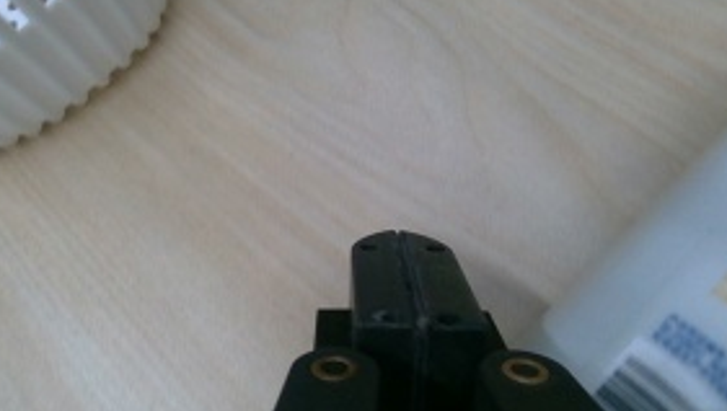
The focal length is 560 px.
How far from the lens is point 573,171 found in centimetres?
12.8

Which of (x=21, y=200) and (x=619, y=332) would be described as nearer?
(x=619, y=332)

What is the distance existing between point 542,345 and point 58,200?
123 millimetres

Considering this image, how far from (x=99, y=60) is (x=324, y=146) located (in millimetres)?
61

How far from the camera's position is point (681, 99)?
13.1 centimetres

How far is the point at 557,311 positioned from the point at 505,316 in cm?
1.0

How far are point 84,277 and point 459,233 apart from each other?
91mm

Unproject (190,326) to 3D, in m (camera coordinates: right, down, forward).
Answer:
(-0.040, 0.028, 0.126)

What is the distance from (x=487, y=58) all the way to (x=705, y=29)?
0.165 feet

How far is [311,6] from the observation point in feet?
0.508

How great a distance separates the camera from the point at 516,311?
118 millimetres

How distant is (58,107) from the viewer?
14.1 cm

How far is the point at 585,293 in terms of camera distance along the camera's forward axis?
0.117 metres

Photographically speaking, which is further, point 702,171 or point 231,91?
point 231,91

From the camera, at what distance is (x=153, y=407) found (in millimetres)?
120

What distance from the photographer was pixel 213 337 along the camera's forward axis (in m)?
0.124

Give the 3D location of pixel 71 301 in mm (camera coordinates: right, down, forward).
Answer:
(-71, 23, 132)

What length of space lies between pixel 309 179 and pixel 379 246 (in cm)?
4.4

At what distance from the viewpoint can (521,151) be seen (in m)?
0.131

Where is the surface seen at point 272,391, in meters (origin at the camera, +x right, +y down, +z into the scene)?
(-0.019, 0.040, 0.118)
